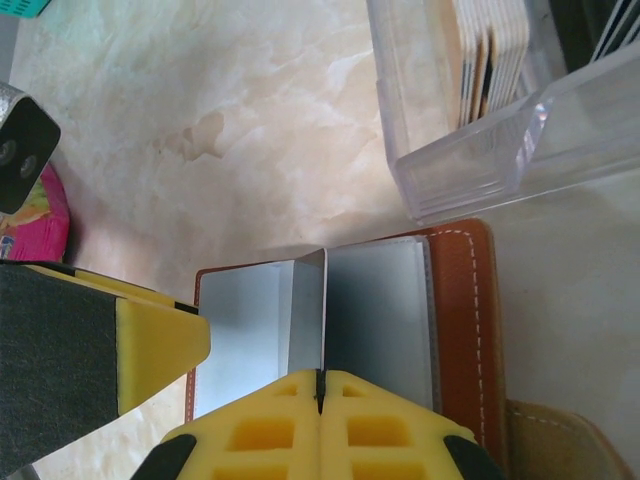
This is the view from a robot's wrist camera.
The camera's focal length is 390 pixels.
Depth check: which is nearer the camera, the spot at pixel (446, 210) or the spot at pixel (224, 342)? The spot at pixel (446, 210).
Estimate how far the spot at pixel (263, 229) lies from the spot at pixel (364, 372) in the physical scene. 90mm.
How far away does the spot at pixel (364, 372) sit from the point where this was shot? 111mm.
How far into the scene is the spot at pixel (313, 103), counting from the camera? 169mm.
